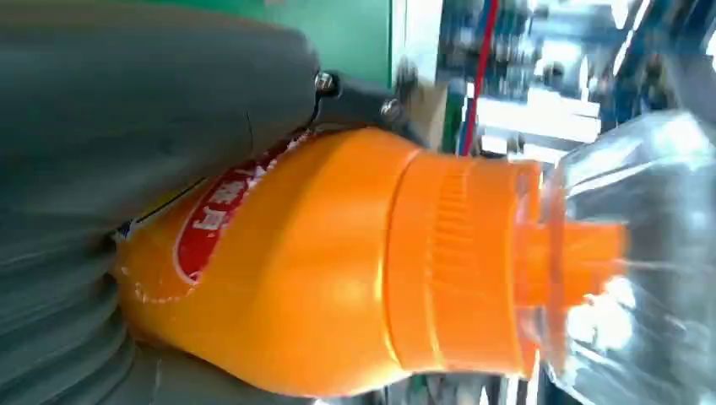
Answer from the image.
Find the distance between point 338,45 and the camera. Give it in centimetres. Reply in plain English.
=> The camera sees point 338,45 at a depth of 57.6 cm.
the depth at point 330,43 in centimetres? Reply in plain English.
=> Seen from the camera, point 330,43 lies at a depth of 55.1 cm.
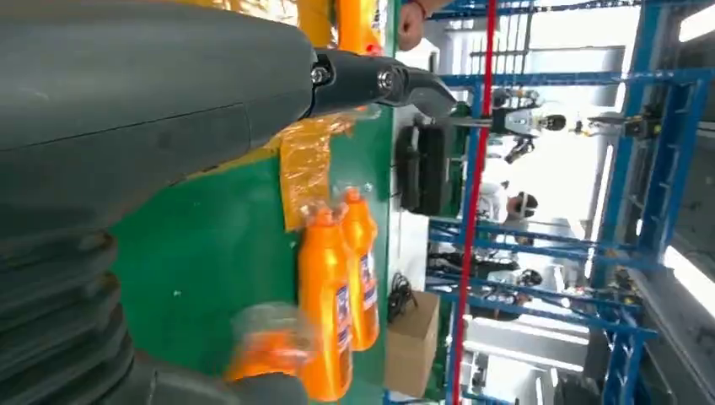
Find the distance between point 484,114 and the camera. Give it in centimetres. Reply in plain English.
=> The camera sees point 484,114 at a depth of 226.7 cm.
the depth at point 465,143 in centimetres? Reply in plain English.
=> Seen from the camera, point 465,143 lies at a depth of 251.0 cm.
